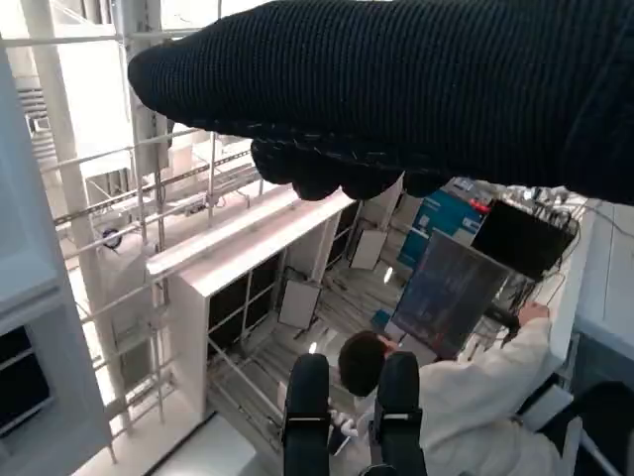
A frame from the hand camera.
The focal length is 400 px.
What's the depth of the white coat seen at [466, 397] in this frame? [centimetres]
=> Depth: 82.3 cm.
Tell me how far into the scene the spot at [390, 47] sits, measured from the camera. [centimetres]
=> I'd estimate 6.1 cm.
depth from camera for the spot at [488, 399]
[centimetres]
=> About 82.9 cm from the camera.
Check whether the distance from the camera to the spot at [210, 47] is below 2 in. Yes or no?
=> No.
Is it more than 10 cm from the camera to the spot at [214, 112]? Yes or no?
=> No.
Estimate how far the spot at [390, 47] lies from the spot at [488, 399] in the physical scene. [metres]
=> About 0.921 m, straight-line.
